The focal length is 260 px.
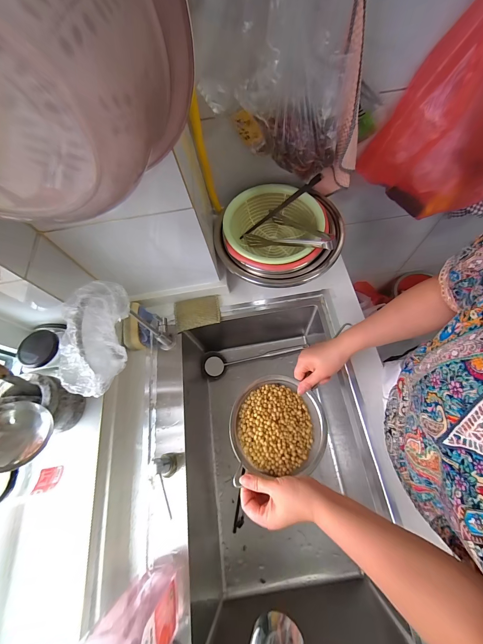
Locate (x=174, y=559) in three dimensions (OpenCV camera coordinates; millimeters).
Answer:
(-117, 419, 506)

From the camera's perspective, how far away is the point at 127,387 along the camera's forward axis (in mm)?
617

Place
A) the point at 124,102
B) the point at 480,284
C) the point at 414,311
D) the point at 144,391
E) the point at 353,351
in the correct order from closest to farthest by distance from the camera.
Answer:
1. the point at 124,102
2. the point at 480,284
3. the point at 414,311
4. the point at 353,351
5. the point at 144,391

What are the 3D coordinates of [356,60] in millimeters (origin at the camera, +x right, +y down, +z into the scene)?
(191, -433, 380)

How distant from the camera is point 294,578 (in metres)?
0.64

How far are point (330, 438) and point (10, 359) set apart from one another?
0.78m

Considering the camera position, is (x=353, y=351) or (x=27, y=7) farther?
(x=353, y=351)

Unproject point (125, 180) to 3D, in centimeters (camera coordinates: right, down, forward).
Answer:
(-10.7, -13.3, 23.6)

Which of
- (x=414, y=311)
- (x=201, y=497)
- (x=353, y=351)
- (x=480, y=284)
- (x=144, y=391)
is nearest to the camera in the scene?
(x=480, y=284)

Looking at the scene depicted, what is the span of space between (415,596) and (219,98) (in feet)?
2.54

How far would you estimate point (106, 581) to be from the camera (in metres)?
0.47

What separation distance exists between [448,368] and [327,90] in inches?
19.10

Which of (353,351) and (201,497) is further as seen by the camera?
(201,497)

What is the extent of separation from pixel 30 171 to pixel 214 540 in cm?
84.3

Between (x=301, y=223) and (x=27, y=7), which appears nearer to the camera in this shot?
(x=27, y=7)

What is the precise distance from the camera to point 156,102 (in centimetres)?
26.1

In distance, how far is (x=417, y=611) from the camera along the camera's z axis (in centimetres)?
28.9

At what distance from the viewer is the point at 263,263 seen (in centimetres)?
56.9

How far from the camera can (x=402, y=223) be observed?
3.071ft

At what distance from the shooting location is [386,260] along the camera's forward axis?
3.790 ft

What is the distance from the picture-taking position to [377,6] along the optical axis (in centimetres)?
34.3

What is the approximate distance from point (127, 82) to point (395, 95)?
0.62 metres

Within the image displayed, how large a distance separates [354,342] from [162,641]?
522mm
